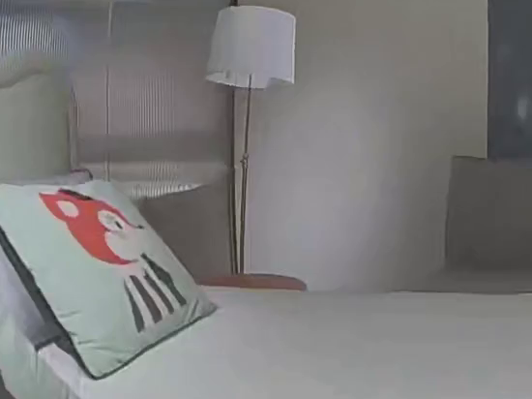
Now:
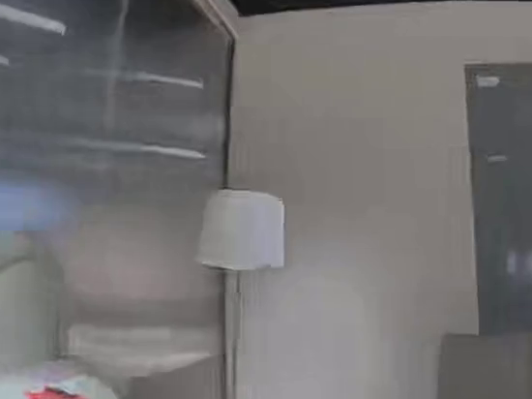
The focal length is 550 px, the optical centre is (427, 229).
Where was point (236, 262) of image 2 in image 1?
[245, 79]
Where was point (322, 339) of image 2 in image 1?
[330, 162]
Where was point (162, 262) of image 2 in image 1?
[171, 81]
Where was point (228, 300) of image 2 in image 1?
[237, 121]
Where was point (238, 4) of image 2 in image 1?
out of view
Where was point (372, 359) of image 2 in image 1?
[380, 183]
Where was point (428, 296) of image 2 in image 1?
[439, 123]
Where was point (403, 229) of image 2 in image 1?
[417, 54]
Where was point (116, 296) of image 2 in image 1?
[126, 114]
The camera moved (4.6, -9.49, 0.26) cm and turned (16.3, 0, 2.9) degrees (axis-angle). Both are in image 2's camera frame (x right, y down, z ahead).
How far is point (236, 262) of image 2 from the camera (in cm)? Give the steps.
Same point in image 1: (245, 79)
Lens distortion: too large to triangulate
Estimated depth ≈ 219.1 cm
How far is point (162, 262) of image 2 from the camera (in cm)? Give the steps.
Same point in image 1: (171, 81)
Lens distortion: too large to triangulate
Estimated depth ≈ 220.1 cm
